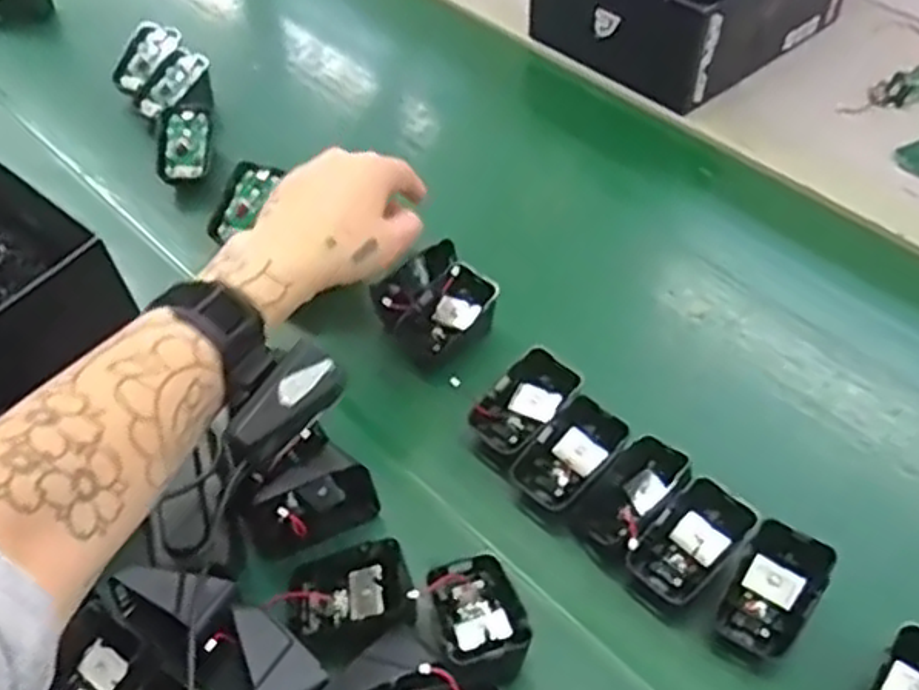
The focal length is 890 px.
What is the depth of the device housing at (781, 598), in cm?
47.7
